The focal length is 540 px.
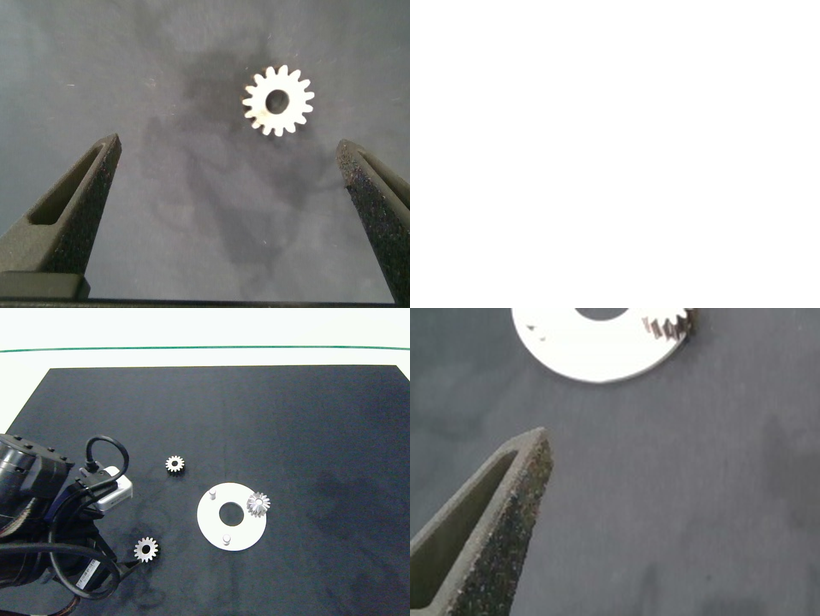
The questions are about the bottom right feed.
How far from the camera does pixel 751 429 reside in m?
0.363

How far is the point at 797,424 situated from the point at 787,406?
1.5 cm

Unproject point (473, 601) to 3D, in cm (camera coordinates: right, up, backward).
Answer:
(-2.2, -2.2, -8.9)

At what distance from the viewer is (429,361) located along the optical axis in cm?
43.5

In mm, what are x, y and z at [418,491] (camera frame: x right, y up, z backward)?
(-137, -21, -411)

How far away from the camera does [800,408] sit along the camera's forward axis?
1.175 ft

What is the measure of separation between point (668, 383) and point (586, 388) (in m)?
0.060

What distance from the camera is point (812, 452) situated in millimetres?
349

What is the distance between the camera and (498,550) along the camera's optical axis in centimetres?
9.9

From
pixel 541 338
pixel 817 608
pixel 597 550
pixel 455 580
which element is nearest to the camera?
pixel 455 580

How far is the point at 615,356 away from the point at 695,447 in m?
0.087

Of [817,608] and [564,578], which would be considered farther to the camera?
[564,578]

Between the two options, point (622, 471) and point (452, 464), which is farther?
point (452, 464)

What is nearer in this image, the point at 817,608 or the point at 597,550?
the point at 817,608

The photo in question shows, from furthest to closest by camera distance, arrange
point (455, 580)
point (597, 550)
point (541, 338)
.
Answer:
point (541, 338) → point (597, 550) → point (455, 580)

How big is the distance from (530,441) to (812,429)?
278 millimetres

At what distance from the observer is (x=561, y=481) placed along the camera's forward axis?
388mm

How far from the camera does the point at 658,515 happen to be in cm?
36.5

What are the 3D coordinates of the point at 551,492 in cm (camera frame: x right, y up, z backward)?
(-4.2, -2.2, -38.7)

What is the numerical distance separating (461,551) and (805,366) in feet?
1.061

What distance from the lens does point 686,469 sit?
36.8cm

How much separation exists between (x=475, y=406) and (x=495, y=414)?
0.057ft

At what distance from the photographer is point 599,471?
38.2 centimetres
